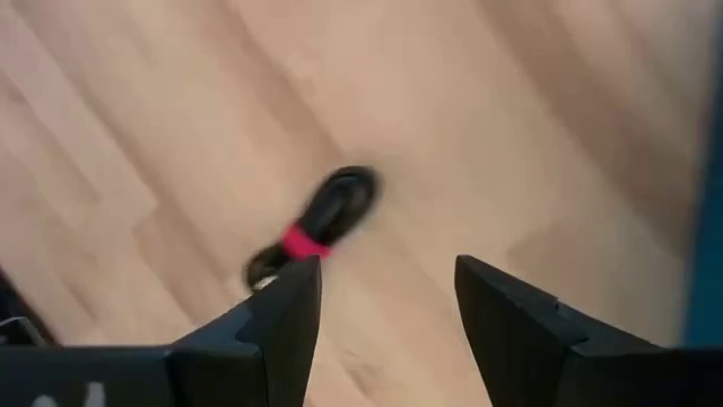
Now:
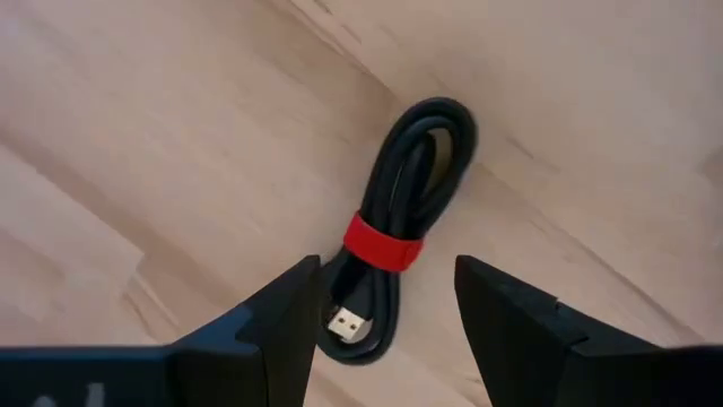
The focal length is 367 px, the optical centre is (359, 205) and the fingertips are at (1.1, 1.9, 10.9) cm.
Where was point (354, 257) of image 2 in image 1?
[288, 246]
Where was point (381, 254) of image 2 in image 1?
[304, 249]
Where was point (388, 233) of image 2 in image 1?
[311, 237]
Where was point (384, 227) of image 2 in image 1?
[311, 234]
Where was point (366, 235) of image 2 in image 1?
[299, 236]
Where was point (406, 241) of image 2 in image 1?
[320, 244]
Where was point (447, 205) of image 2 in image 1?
[353, 231]
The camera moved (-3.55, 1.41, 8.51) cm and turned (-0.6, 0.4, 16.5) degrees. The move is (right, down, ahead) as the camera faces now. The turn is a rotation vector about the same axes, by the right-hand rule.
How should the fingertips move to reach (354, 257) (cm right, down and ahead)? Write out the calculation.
Same point in image 1: (288, 246)
Lens distortion: small
Without the rotation = (288, 246) rotated by (0.6, -0.4, -16.5) degrees = (300, 261)
Shift in x = 300 − 354 = -54 px
Pixels from centre = 300 − 359 = -59 px
Depth = (focal length × move right − pixels from centre × move ahead) / shift = (367 × (-3.55) − (-59) × 8.51) / (-54) = (-1302.85 − (-502.09)) / (-54) = -800.76 / (-54) = 14.8 cm
Right of the camera = (x − centre x) × depth / focal length = (354 − 359) × 14.8 / 367 = -0.2 cm
Down from the camera = (y − centre y) × depth / focal length = (257 − 205) × 14.8 / 367 = 2.1 cm
Offset = (right, down, depth) − fingertips = (-0.2, 2.1, 14.8) − (1.1, 1.9, 10.9) = (-1.3, 0.2, 3.9) cm
Is that point where the fingertips would close? no
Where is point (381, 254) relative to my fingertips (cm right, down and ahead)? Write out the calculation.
Same point in image 1: (304, 249)
Lens distortion: small
Without the rotation = (304, 249) rotated by (0.6, -0.4, -16.5) degrees = (316, 259)
Shift in x = 316 − 381 = -65 px
Pixels from centre = 316 − 359 = -43 px
Depth = (focal length × move right − pixels from centre × move ahead) / shift = (367 × (-3.55) − (-43) × 8.51) / (-65) = (-1302.85 − (-365.93)) / (-65) = -936.92 / (-65) = 14.4 cm
Right of the camera = (x − centre x) × depth / focal length = (381 − 359) × 14.4 / 367 = 0.9 cm
Down from the camera = (y − centre y) × depth / focal length = (254 − 205) × 14.4 / 367 = 1.9 cm
Offset = (right, down, depth) − fingertips = (0.9, 1.9, 14.4) − (1.1, 1.9, 10.9) = (-0.2, 0.0, 3.5) cm
Is that point where the fingertips would close? no
